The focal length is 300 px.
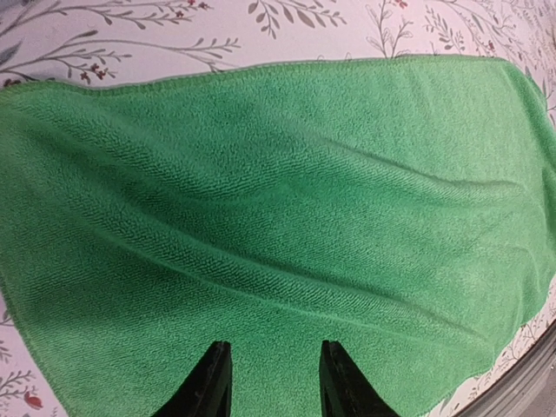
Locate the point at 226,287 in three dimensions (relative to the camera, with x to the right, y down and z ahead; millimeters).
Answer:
(-23, 39, 135)

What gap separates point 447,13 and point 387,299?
0.769 feet

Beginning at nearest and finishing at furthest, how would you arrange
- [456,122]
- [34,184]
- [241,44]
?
1. [34,184]
2. [241,44]
3. [456,122]

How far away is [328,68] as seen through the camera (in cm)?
15.0

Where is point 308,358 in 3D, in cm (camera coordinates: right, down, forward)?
(1.9, 8.7, 15.2)

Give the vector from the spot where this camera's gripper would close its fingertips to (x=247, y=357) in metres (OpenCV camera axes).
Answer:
(-0.015, 0.028, 0.047)

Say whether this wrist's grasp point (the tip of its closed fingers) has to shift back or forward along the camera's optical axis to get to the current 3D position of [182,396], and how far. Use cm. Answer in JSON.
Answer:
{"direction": "back", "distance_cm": 3.3}

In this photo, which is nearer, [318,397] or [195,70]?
[195,70]

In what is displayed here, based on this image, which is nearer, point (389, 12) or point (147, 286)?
point (147, 286)

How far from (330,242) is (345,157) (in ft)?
0.149

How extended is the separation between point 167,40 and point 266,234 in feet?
0.353

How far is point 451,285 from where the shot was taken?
0.189 metres

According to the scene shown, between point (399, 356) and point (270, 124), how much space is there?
0.569 feet

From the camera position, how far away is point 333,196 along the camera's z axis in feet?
0.497

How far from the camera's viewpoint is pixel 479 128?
196mm

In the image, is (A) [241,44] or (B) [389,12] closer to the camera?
(A) [241,44]

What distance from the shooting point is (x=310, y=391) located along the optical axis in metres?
0.154

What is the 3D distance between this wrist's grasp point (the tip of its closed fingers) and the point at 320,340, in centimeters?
7.0

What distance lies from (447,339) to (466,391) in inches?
3.94

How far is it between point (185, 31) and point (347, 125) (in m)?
0.099

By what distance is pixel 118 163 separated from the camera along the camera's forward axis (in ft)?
0.380

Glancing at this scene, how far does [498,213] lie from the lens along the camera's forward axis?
208 mm

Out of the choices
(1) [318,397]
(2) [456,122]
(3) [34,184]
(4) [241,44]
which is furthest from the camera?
(2) [456,122]

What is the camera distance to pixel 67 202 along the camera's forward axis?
110 millimetres

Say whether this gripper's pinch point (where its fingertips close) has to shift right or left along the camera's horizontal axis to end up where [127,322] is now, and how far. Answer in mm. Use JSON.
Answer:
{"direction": "left", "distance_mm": 71}

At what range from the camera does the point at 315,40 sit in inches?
5.79

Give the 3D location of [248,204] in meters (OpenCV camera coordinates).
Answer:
(-0.012, 0.000, 0.138)
